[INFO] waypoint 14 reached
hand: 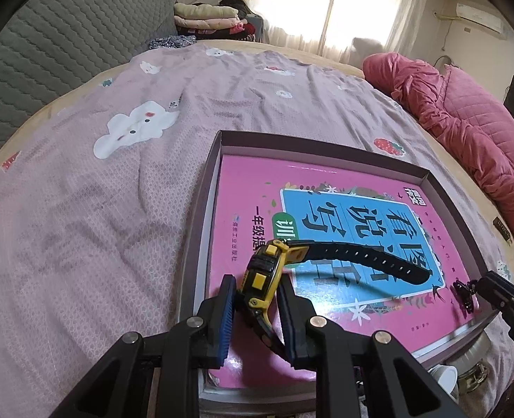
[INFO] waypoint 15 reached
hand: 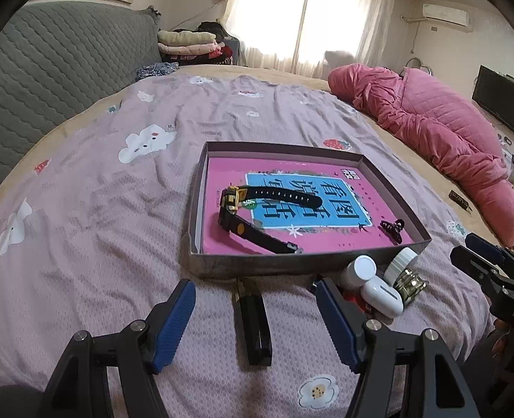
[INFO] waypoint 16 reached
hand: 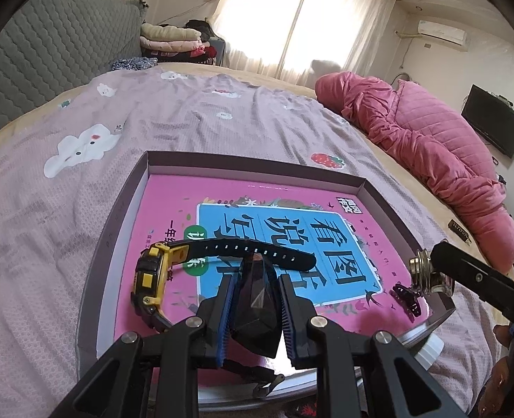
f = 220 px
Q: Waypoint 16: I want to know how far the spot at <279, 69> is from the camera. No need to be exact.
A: 226 centimeters
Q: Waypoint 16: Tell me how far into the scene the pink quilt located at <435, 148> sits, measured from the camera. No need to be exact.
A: 54 centimeters
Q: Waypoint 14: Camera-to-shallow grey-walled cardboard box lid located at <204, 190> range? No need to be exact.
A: 15 centimeters
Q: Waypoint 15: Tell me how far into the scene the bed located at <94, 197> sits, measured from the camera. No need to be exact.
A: 25 centimeters
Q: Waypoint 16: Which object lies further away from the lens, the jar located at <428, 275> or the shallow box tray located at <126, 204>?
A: the shallow box tray
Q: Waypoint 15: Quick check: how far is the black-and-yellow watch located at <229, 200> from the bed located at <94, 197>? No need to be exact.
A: 21 centimeters
